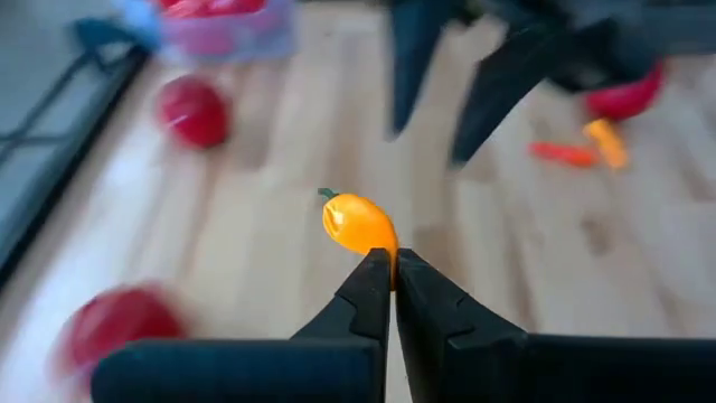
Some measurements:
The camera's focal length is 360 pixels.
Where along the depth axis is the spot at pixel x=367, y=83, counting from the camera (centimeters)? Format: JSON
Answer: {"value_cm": 41.6}
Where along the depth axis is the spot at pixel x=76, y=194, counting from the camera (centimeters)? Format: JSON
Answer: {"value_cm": 33.5}
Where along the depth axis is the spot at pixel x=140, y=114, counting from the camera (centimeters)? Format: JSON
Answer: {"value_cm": 39.6}
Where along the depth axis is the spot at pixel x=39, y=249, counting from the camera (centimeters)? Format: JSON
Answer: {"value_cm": 30.2}
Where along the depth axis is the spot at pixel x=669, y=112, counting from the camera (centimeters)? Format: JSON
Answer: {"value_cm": 37.2}
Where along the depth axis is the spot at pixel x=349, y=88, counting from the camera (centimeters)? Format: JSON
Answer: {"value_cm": 41.1}
